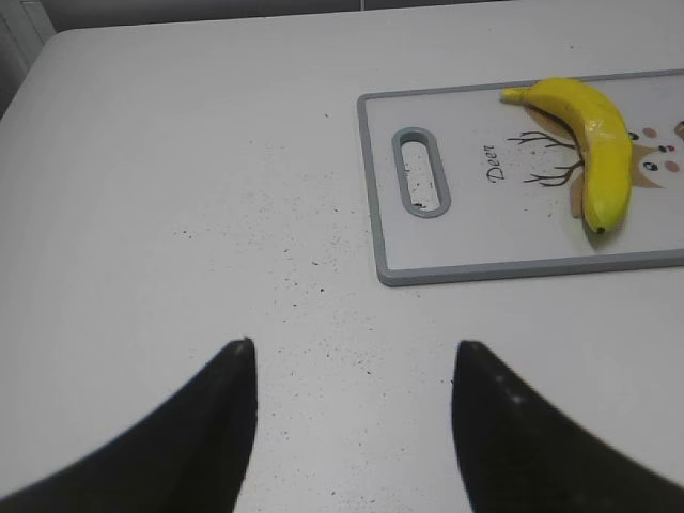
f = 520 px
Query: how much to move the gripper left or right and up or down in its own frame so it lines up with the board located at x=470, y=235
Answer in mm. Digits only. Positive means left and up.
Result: [-94, -68]
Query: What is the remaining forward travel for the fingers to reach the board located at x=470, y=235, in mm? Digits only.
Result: 286
